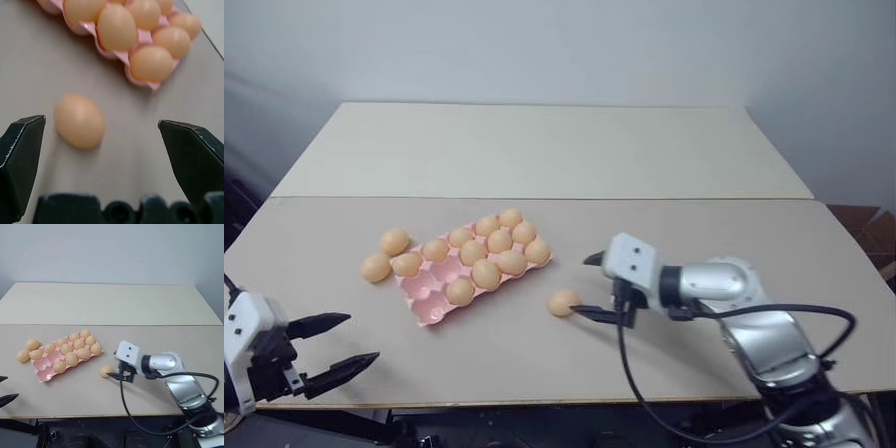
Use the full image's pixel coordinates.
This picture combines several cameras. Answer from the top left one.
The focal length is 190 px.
What's the minimum gripper opening that fits around the single egg @ column 79, row 121? Give it in inches. 1.8 inches.
Tell me the distance from the viewpoint to the single egg @ column 79, row 121. Give it in inches. 5.4 inches.
